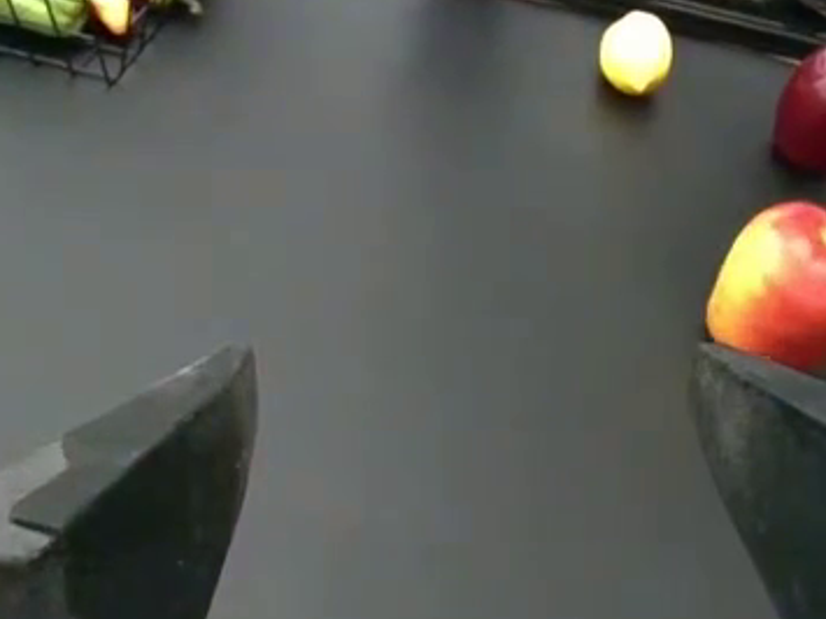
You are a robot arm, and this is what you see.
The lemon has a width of 2.0 in.
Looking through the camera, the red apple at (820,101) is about 19.5 in away.
